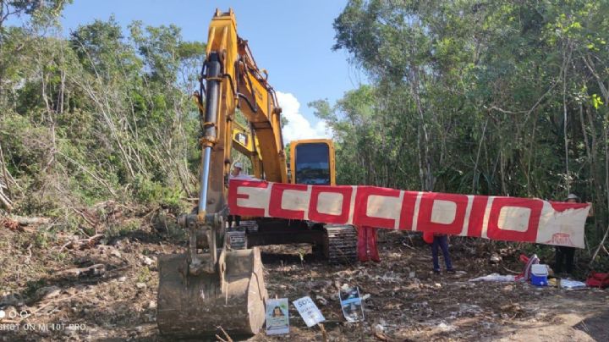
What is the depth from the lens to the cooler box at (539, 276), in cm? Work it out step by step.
Opposite edges: (539, 263), (539, 286)
Real size across the view ~ 33.3 cm
Size in pixels = 286 - 263 = 23 px
Focal length ~ 450 px
Distance from the camera = focal length * real size / size in pixels = 450 * 33.3 / 23 = 651.5 cm
